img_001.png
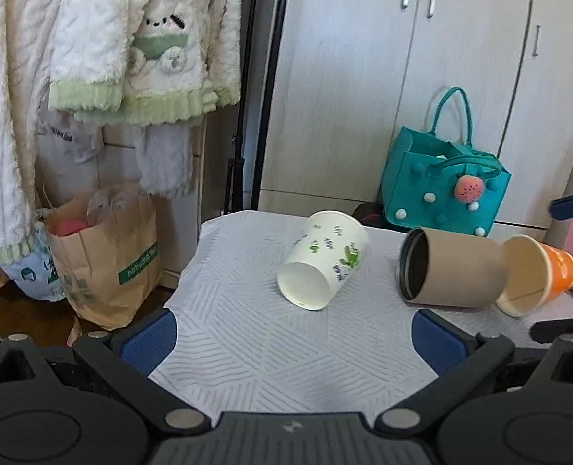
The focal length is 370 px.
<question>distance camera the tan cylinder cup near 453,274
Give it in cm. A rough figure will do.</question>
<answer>31</answer>
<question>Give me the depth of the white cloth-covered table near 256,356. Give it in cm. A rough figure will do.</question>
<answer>27</answer>
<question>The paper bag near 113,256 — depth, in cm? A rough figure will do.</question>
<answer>85</answer>
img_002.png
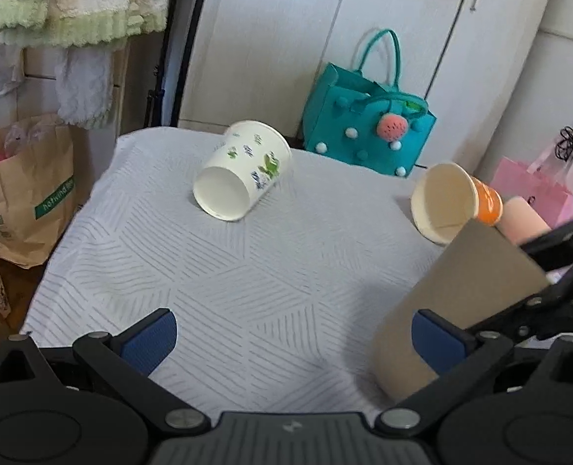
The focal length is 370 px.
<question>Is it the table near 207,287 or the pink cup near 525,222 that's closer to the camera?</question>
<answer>table</answer>
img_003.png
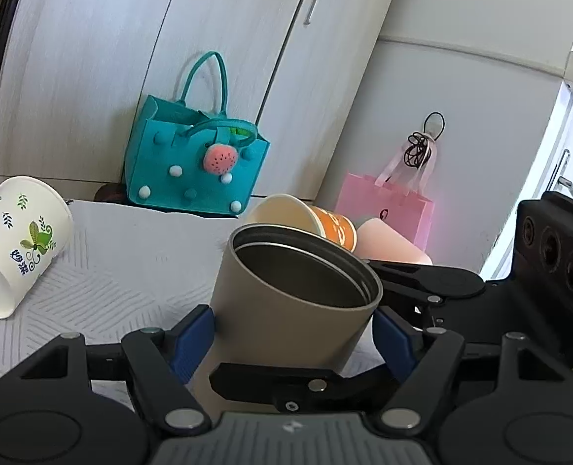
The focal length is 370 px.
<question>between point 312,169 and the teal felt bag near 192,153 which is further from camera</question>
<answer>point 312,169</answer>
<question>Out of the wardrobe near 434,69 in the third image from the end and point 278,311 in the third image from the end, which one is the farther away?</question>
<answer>wardrobe near 434,69 in the third image from the end</answer>
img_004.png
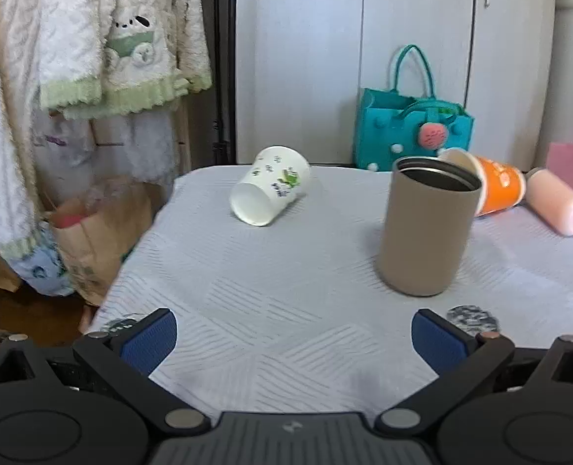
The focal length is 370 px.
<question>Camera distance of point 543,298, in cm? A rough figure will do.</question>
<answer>29</answer>
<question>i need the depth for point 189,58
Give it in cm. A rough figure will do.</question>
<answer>83</answer>
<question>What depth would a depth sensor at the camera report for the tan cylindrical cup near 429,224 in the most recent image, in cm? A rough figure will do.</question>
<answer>26</answer>
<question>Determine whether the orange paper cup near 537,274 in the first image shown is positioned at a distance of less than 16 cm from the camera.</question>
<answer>no</answer>
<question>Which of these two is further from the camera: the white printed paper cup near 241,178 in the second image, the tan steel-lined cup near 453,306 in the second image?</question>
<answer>white printed paper cup</answer>
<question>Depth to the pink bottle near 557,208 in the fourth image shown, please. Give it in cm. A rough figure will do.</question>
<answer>39</answer>
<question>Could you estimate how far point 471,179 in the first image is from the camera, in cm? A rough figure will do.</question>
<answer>75</answer>
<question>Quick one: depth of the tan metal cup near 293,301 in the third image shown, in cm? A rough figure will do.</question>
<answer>13</answer>
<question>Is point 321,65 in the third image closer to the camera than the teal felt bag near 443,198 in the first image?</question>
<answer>no</answer>
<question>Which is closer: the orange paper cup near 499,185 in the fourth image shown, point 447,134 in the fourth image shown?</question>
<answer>orange paper cup near 499,185 in the fourth image shown</answer>
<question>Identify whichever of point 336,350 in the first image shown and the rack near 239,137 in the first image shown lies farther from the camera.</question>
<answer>rack near 239,137 in the first image shown</answer>
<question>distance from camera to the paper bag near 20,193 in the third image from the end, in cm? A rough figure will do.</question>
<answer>69</answer>
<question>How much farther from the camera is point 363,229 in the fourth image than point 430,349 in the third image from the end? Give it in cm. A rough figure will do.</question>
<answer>27</answer>
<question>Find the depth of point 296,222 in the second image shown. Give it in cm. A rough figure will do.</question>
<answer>33</answer>
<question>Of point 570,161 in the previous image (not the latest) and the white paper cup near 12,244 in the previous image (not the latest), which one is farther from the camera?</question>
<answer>point 570,161 in the previous image (not the latest)</answer>
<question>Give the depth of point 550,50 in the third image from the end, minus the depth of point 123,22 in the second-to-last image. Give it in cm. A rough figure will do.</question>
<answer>21</answer>
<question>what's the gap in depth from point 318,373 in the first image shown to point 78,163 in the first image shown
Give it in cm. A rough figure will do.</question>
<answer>82</answer>
